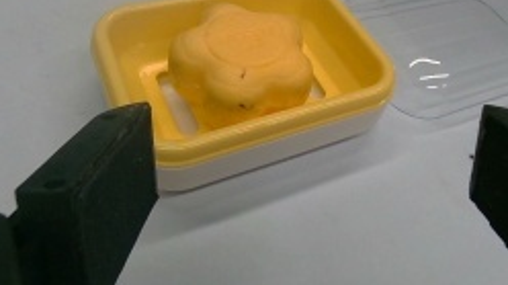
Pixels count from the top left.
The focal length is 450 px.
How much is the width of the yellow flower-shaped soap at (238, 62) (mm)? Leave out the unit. 60
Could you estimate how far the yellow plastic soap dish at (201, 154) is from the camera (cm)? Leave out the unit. 17.2
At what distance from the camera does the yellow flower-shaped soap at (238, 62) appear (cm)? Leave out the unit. 18.7
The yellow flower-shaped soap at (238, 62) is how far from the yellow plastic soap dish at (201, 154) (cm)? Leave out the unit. 4.2
